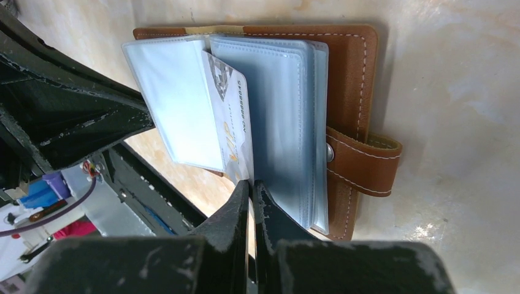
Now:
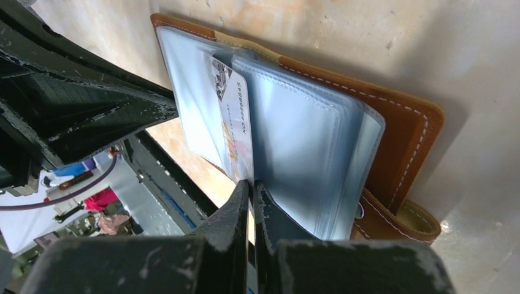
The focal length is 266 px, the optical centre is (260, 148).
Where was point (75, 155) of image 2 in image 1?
[64, 161]
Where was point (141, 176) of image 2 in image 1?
[124, 195]
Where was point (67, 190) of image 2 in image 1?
[38, 221]
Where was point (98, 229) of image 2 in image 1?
hidden
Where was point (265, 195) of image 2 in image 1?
on the gripper
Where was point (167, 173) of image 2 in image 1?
[152, 187]
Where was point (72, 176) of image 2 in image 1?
[43, 208]
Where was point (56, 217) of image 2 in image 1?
[22, 257]
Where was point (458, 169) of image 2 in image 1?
[406, 136]
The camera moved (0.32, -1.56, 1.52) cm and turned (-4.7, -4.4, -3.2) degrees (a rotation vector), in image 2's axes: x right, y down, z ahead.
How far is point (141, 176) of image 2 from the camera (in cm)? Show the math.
In image 1: (124, 195)
Lens distortion: small
With the camera's turn undone = (124, 195) rotated by (4.7, 4.4, 3.2) degrees = (148, 165)
Shift in y = 165 - 176 = -11 px
Pixels from centre = 165 - 148 = 17 px
Depth = (focal length × move down - pixels from centre × move ahead) / shift = (266 × (-1.56) - 17 × 1.52) / (-11) = (-414.96 - 25.84) / (-11) = -440.8 / (-11) = 40.1 cm
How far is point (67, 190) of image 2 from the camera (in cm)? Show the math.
In image 1: (38, 221)
Lens distortion: small
With the camera's turn undone = (38, 221) rotated by (4.7, 4.4, 3.2) degrees = (71, 184)
Shift in y = 184 - 190 = -6 px, too small to triangulate
Depth ≈ 82.7 cm
